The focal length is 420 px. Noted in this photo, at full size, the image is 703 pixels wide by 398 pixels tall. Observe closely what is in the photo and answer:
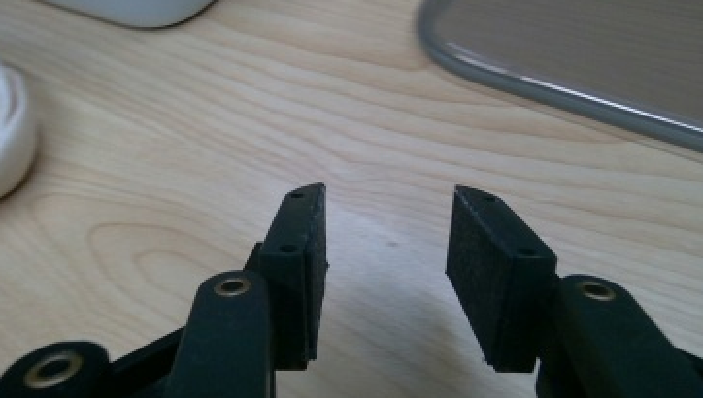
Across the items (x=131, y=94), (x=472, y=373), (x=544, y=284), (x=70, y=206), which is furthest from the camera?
(x=131, y=94)

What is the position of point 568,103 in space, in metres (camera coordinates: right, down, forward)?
(0.081, -0.036, 0.158)

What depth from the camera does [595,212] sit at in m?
0.133

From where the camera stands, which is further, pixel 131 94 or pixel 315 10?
pixel 315 10

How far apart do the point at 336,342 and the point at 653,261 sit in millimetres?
96

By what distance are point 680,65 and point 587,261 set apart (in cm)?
10.2

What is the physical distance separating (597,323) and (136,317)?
0.118 meters

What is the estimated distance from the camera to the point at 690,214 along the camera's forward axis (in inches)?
5.14

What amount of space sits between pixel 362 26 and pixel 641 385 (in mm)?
180

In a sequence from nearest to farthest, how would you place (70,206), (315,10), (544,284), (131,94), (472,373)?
(544,284) < (472,373) < (70,206) < (131,94) < (315,10)

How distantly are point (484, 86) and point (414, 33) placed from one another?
1.72 inches

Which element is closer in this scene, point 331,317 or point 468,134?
point 331,317

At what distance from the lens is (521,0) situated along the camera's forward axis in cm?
19.4

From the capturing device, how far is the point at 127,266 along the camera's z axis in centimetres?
13.3

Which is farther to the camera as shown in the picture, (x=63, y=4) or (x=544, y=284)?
(x=63, y=4)

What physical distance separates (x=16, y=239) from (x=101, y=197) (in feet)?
0.096

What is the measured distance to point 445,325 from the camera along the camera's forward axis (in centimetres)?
11.6

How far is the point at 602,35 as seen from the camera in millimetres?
177

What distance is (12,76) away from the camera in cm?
16.8

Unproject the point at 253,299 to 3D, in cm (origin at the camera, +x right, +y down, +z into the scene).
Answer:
(-1.5, 1.6, 6.6)

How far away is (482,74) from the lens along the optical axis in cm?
16.8

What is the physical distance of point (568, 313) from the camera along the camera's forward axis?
0.062 meters

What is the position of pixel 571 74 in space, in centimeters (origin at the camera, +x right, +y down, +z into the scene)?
(8.7, -4.9, 16.5)
